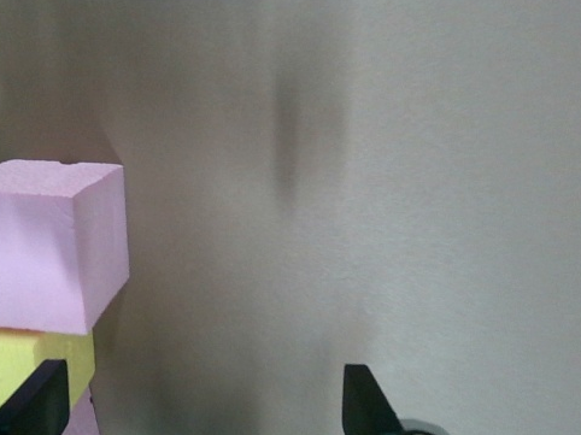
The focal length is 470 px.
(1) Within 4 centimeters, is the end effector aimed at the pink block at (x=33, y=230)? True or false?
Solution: False.
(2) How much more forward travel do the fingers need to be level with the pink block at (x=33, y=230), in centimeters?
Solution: 2.0
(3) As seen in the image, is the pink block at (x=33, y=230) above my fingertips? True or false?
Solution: True.
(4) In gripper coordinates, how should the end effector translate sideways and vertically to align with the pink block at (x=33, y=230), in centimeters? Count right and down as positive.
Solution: -6.8, -5.3
